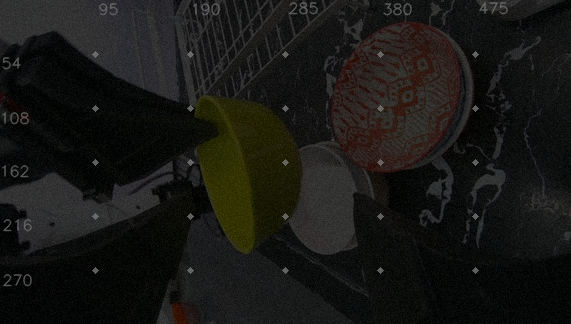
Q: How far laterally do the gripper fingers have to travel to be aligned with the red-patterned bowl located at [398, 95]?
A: Best guess: 11.6 cm to the right.
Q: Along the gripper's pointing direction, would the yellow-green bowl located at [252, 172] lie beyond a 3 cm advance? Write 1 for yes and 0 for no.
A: 0
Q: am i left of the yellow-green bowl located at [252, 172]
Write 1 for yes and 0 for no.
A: 0
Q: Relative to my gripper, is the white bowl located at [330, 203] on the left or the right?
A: Right.
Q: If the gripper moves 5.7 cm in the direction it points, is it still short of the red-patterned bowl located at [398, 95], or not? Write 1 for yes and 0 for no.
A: 1
